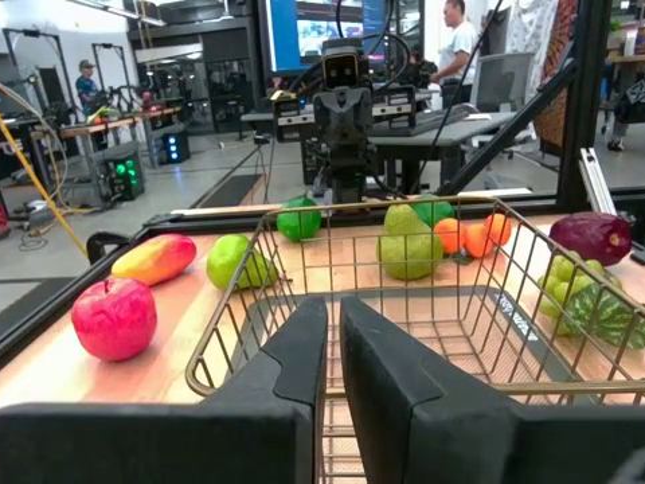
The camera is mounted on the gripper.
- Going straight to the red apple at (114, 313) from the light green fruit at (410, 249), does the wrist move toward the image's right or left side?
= left
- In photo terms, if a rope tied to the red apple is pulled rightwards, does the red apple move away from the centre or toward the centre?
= toward the centre
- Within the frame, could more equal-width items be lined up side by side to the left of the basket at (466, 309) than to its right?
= yes
